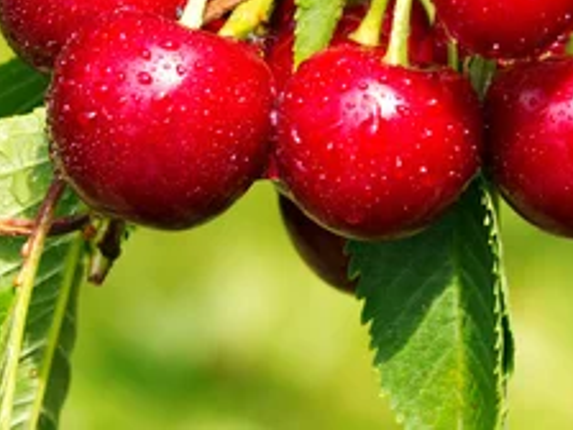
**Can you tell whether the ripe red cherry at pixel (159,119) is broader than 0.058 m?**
No

